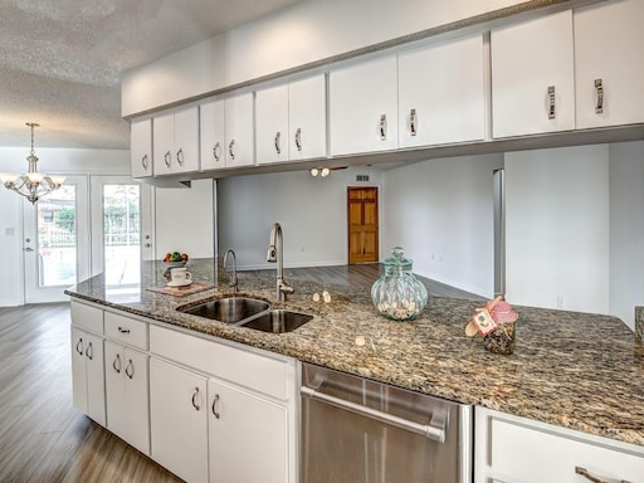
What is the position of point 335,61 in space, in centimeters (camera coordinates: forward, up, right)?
(173, 92, 6)

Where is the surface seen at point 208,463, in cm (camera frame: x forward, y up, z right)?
(154, -103, -53)

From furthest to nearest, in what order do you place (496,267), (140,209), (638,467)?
(140,209)
(496,267)
(638,467)

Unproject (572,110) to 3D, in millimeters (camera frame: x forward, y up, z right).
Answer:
(1251, 468, 889)

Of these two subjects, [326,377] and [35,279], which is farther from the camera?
[35,279]

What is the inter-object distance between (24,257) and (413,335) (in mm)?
6387

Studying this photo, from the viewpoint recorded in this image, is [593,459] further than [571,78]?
No

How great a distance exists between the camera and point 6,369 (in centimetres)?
303

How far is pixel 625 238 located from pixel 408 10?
3.09 metres

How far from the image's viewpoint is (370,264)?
7811mm

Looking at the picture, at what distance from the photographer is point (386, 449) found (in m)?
1.08

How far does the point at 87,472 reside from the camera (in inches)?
71.0

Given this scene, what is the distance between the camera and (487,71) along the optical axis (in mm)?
1399

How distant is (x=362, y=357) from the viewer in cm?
115

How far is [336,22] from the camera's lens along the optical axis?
169 centimetres

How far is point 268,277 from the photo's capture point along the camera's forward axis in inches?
105

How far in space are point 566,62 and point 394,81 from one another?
2.10 ft

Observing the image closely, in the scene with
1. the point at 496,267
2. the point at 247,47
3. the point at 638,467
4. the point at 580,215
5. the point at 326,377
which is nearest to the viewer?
the point at 638,467

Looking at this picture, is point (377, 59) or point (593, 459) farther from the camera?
point (377, 59)

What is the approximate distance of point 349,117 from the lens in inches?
67.0

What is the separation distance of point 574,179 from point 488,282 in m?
1.61

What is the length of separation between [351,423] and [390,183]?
6043 millimetres

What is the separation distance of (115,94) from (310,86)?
2.32 meters
